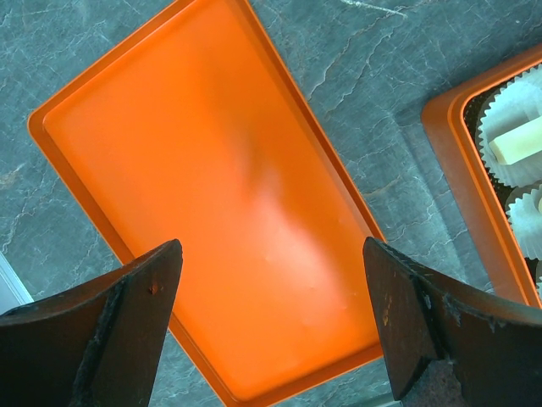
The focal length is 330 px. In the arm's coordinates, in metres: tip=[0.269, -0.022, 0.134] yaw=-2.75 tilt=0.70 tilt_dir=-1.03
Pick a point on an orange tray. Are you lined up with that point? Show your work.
Orange tray: at (187, 137)
Going straight down, the gripper lands at: (292, 199)
Offset right in the image: about -0.084 m
Offset up in the image: about 0.049 m
Image right, in the arm's axes = (cos(yaw), sin(yaw)) = (cos(-2.75), sin(-2.75)) = (-0.924, -0.382)
Image up, in the arm's axes = (-sin(yaw), cos(yaw)) = (0.382, -0.924)
Move = offset right * image right + offset up * image up = -0.084 * (-0.924, -0.382) + 0.049 * (0.382, -0.924) = (0.096, -0.013) m
Goal = tip + move = (0.269, -0.022) + (0.096, -0.013) = (0.365, -0.035) m
Length of the move = sqrt(0.096^2 + (-0.013)^2) = 0.097 m
Lined up (within 0.02 m)? 0.097 >= 0.02, so no
